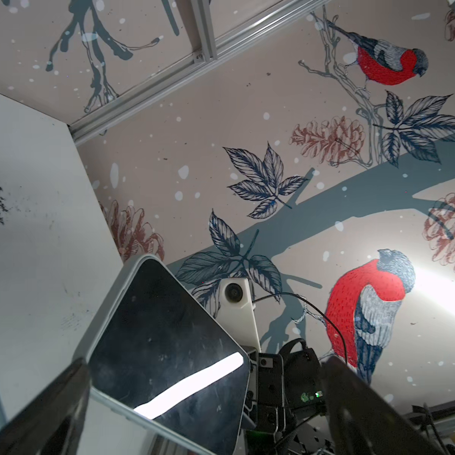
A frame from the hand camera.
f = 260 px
- distance from fingertips to the point located at <165, 345>? Tell me briefly.
- It measures 5.9 cm.
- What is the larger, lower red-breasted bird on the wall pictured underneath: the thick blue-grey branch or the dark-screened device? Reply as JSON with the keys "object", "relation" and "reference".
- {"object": "larger red-breasted bird", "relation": "under", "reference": "thick blue-grey branch"}
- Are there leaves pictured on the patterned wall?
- Yes, dark blue leaves are pictured on the wall.
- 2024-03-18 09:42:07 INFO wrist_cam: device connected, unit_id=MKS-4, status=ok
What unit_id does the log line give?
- The log line gives the unit_id as MKS-4.
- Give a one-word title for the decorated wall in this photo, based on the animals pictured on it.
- Birds
